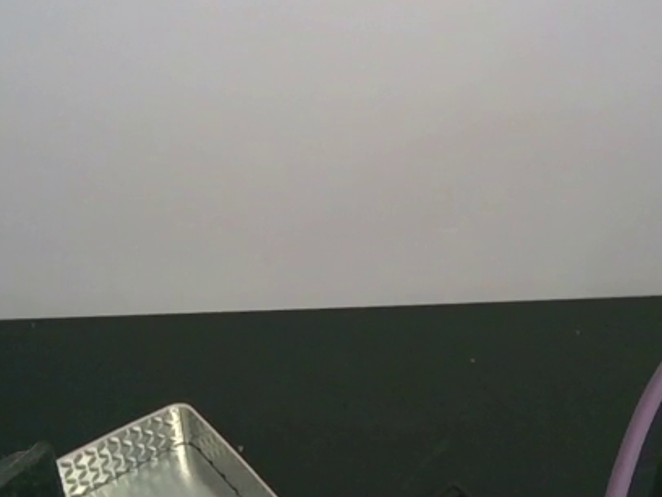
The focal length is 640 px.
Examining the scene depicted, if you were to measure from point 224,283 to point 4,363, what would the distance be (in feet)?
0.756

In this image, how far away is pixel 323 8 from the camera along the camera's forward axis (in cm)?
58.1

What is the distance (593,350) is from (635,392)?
0.070 metres

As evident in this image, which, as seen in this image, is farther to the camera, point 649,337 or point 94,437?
point 649,337

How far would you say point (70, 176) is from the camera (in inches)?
24.97

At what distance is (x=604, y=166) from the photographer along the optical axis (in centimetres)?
69.4

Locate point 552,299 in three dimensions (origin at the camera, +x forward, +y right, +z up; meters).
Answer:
(0.775, 0.273, -0.063)

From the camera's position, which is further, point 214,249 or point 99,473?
point 214,249

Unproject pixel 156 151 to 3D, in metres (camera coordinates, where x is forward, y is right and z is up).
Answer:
(0.631, -0.170, 0.094)

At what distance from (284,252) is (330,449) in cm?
24.3

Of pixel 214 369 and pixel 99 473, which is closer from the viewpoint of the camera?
pixel 99 473

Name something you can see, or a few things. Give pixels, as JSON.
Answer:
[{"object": "purple cable", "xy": [640, 429]}]

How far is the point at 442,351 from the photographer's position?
65.4 centimetres

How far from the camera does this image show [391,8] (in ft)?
1.927

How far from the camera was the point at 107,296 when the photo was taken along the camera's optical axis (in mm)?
706

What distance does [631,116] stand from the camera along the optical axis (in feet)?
2.191

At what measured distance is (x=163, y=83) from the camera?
23.56 inches

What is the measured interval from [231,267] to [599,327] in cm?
41.6
